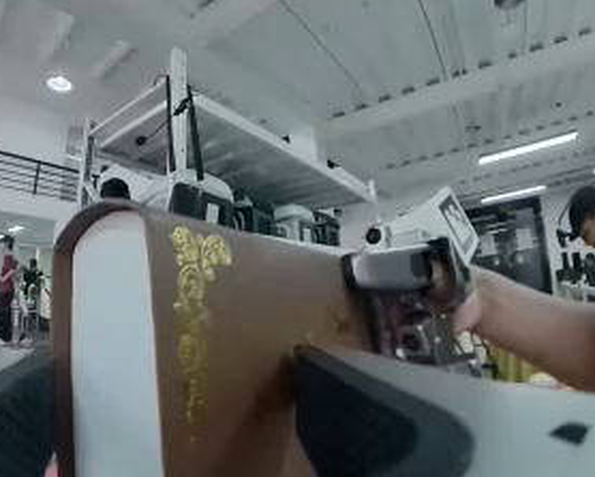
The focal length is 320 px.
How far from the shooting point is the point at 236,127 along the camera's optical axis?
108.8cm

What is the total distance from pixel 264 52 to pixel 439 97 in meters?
1.73

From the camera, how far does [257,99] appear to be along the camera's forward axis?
2300mm

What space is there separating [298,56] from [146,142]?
1564 mm

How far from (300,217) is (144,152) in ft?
2.83

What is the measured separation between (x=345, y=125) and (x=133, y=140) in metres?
2.55

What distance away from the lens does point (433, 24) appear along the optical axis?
2073 mm

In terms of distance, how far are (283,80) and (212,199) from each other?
1.77 m

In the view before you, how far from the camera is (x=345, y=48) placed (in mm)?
2215

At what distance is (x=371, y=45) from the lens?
2.24 m

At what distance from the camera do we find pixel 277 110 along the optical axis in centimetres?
249.2

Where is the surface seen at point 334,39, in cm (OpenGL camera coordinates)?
(34.2, 137.5, -210.9)

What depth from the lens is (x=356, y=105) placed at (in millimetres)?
3104

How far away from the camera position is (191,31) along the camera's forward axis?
63.87 inches

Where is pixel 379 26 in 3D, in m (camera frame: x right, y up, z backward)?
(0.657, 1.410, -2.041)

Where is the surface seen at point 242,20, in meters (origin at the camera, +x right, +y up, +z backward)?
(-0.239, 1.246, -1.598)

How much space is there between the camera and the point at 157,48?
1.54 m
